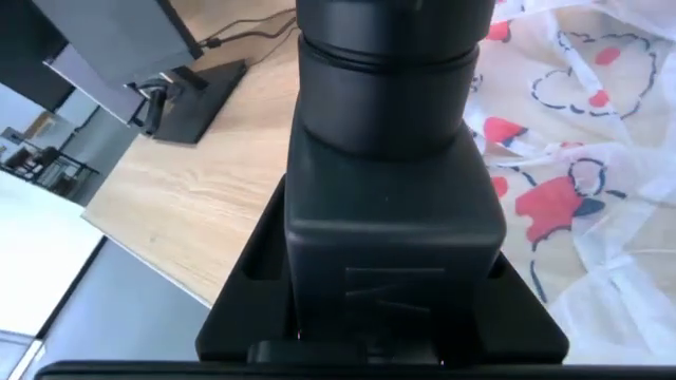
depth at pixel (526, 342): 2.6 inches
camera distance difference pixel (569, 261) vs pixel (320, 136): 4.2 inches
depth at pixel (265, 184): 13.4 inches
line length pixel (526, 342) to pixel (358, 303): 1.3 inches
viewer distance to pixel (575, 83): 8.1 inches
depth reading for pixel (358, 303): 2.7 inches
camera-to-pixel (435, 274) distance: 2.4 inches
